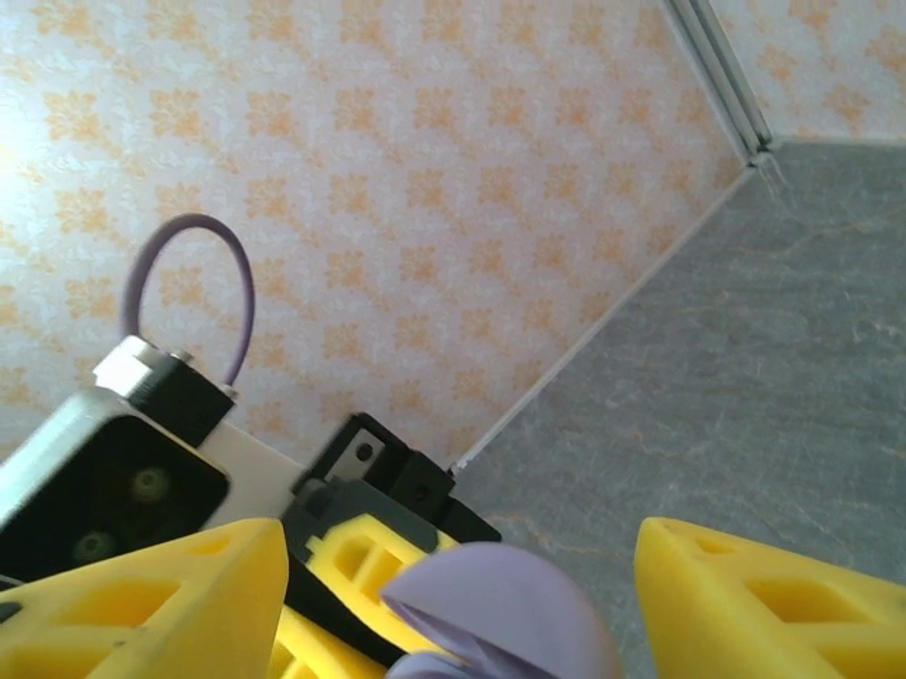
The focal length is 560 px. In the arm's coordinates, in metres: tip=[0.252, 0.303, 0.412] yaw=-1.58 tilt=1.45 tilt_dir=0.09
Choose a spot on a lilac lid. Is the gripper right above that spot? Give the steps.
Lilac lid: pixel (501, 610)
Spot straight below the gripper: (462, 544)
Offset right in the picture ≈ 0.005 m
Offset up in the picture ≈ -0.013 m
Picture right, in the arm's axes = (cos(yaw), sin(yaw)) = (cos(-1.58), sin(-1.58)) = (-0.009, -1.000)
Picture up, in the arm's axes = (-sin(yaw), cos(yaw)) = (1.000, -0.009)
Move = offset right * picture right + offset up * picture up = 0.005 * (-0.009, -1.000) + (-0.013) * (1.000, -0.009) = (-0.013, -0.005) m
Target = tip + move = (0.252, 0.303) + (-0.013, -0.005) = (0.239, 0.298) m
Distance to move = sqrt((-0.013)^2 + (-0.005)^2) = 0.014 m
Lined up (within 0.02 m)? 0.014 < 0.02, so yes
